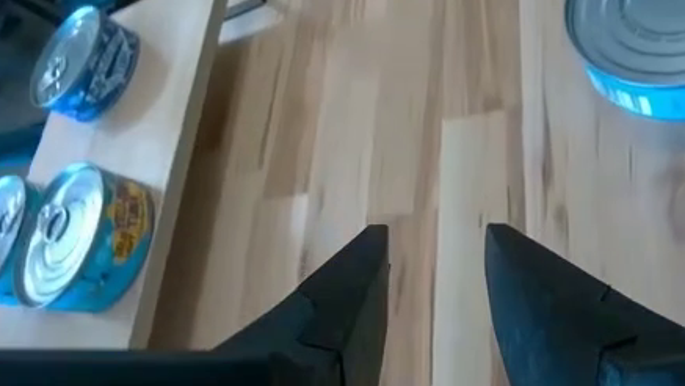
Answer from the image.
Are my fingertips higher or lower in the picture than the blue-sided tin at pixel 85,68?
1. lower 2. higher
1
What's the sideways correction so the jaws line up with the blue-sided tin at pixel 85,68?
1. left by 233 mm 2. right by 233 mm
1
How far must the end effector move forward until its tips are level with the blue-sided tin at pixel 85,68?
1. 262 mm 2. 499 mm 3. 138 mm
1
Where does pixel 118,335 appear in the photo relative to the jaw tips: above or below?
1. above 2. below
2
